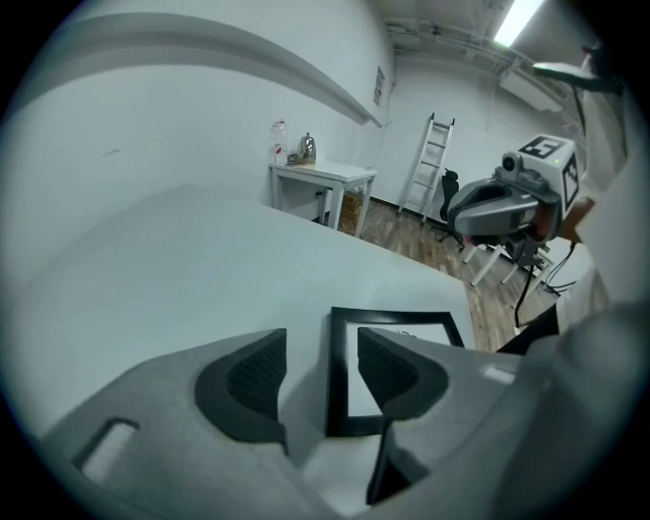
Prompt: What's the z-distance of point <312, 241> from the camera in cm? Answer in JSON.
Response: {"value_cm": 27}

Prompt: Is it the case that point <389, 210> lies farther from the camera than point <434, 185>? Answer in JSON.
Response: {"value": true}

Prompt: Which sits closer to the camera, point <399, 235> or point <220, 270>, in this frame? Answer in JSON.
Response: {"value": "point <220, 270>"}

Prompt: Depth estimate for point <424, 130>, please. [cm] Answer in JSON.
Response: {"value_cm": 198}

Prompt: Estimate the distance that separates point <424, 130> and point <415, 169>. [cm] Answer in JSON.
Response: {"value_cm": 73}

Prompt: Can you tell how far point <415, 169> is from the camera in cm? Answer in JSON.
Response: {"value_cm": 240}

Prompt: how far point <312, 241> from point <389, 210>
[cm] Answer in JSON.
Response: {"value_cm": 297}

